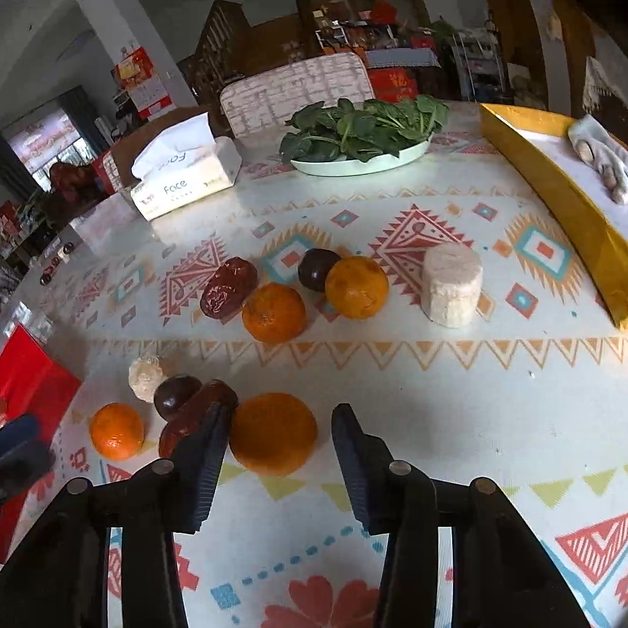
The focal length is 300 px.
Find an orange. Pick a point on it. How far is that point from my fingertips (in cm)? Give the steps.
Where the fingertips would meet: pixel (280, 415), depth ~ 12.9 cm
Orange: pixel (273, 437), depth ~ 10.8 cm
Ahead = object depth - fingertip depth = 10.8 - 12.9 = -2.1 cm
Right of the fingertips ~ -0.3 cm
Down from the fingertips ~ 0.3 cm
Distance = sqrt(ahead**2 + right**2 + down**2) = sqrt((-2.1)**2 + (-0.3)**2 + 0.3**2) = 2.1 cm
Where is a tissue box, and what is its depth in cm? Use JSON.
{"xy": [214, 168], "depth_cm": 31.4}
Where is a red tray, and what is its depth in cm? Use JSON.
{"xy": [45, 382], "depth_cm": 18.8}
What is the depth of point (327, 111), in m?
0.244
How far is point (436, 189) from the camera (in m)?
0.204
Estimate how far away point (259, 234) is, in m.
0.246
